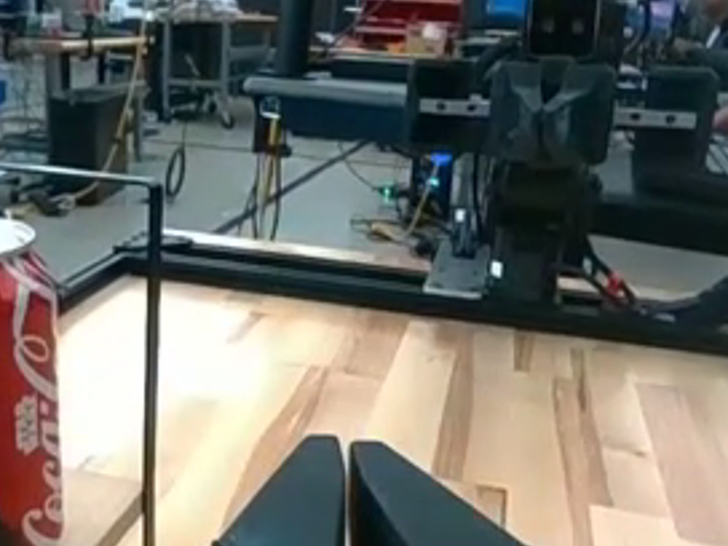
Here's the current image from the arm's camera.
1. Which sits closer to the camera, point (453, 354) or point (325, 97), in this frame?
point (453, 354)
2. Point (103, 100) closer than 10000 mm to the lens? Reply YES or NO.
YES
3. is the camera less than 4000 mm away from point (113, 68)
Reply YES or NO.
NO
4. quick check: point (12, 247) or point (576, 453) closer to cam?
point (12, 247)
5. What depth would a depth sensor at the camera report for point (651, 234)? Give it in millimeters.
1053
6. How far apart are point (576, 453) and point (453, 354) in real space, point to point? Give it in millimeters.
161
